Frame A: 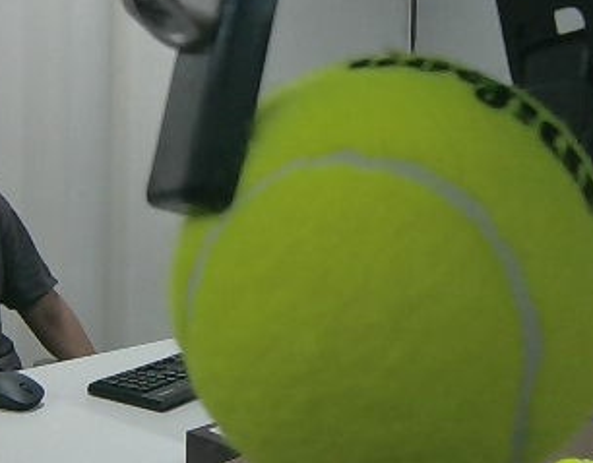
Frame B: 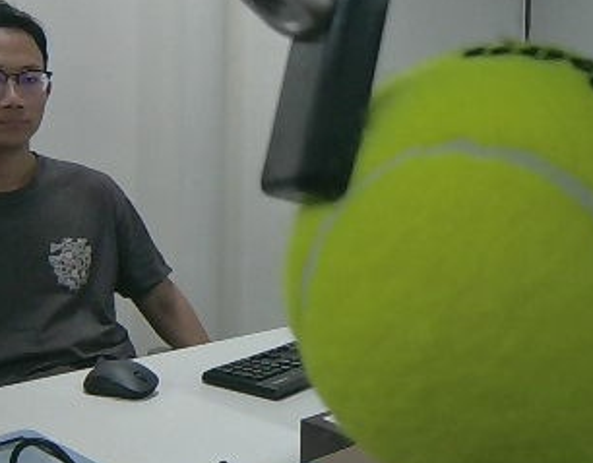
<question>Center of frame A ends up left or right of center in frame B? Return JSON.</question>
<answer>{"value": "right"}</answer>
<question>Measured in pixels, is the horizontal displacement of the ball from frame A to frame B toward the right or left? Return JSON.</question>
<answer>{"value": "right"}</answer>
